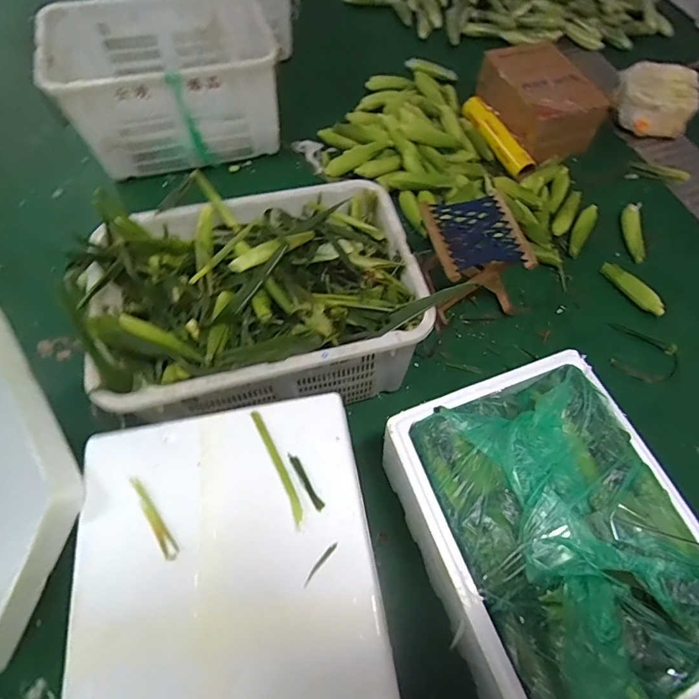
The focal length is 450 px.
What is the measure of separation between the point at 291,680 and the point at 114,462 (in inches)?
17.40

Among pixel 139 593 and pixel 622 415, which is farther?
pixel 622 415

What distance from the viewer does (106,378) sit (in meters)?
0.862

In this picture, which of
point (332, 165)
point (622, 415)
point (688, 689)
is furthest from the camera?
point (332, 165)

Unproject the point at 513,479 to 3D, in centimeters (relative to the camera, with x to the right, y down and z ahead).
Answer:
(29.3, 23.1, 78.2)

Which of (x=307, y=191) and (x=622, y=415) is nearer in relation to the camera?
(x=622, y=415)

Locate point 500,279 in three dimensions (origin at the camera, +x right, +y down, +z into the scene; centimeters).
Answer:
(47.7, -21.9, 138.4)

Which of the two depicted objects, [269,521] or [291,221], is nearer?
[269,521]

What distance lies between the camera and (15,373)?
91.7cm

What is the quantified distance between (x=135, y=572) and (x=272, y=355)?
0.406m

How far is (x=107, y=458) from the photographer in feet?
2.639

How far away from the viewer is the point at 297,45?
1992 mm

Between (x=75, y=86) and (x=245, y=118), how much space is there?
47.8cm

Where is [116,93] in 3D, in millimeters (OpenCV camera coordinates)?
(-680, -755, 1396)

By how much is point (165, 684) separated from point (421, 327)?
68.9 cm

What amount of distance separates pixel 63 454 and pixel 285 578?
0.413 meters

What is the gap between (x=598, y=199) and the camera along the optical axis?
5.486ft

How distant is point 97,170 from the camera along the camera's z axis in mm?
1602

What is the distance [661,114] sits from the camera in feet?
5.549

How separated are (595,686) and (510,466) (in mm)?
328

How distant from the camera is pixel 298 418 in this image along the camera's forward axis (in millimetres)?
819

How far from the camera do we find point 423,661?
0.894 m

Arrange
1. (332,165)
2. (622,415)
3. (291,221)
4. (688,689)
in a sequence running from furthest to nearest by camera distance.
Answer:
(332,165) → (291,221) → (622,415) → (688,689)
